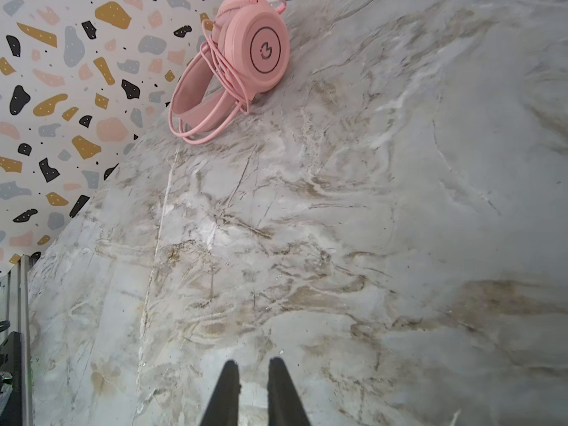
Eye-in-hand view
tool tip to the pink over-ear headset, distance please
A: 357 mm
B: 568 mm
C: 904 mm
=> A: 357 mm
